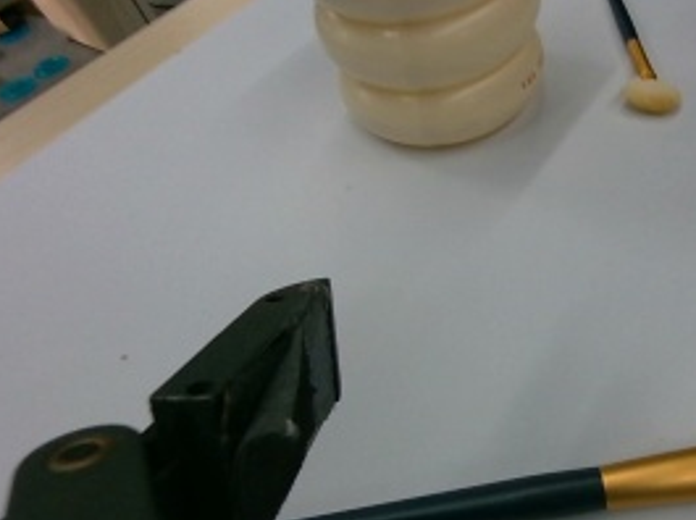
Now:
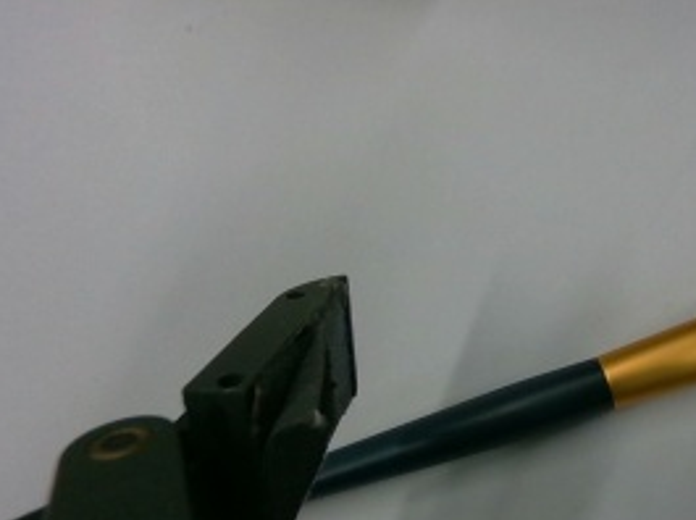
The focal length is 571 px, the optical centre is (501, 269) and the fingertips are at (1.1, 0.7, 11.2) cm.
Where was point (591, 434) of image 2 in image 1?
out of view
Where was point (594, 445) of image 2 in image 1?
out of view
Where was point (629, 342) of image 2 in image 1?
[627, 461]
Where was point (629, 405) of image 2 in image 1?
[619, 510]
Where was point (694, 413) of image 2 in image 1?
out of view
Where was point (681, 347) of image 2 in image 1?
[664, 470]
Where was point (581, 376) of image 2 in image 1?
[582, 479]
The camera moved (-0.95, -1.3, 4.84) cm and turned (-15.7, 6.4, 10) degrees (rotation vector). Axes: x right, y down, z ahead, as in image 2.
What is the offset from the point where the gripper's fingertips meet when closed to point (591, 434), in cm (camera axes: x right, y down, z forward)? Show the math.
Match in image 1: out of view, so can't triangulate
Estimated depth ≈ 13.6 cm
Right of the camera = (x - centre x) * depth / focal length = (591 - 501) * 13.6 / 571 = 2.1 cm
Down from the camera = (y - centre y) * depth / focal length = (434 - 269) * 13.6 / 571 = 3.9 cm
From the fingertips = (right, down, depth) - fingertips = (2.1, 3.9, 13.6) - (1.1, 0.7, 11.2) = (1.0, 3.2, 2.4) cm
Between the fingers? no
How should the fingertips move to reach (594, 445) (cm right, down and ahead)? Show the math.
Match in image 1: out of view, so can't triangulate
Estimated depth ≈ 13.5 cm
Right of the camera = (x - centre x) * depth / focal length = (594 - 501) * 13.5 / 571 = 2.2 cm
Down from the camera = (y - centre y) * depth / focal length = (445 - 269) * 13.5 / 571 = 4.2 cm
From the fingertips = (right, down, depth) - fingertips = (2.2, 4.2, 13.5) - (1.1, 0.7, 11.2) = (1.1, 3.5, 2.3) cm
Between the fingers? no
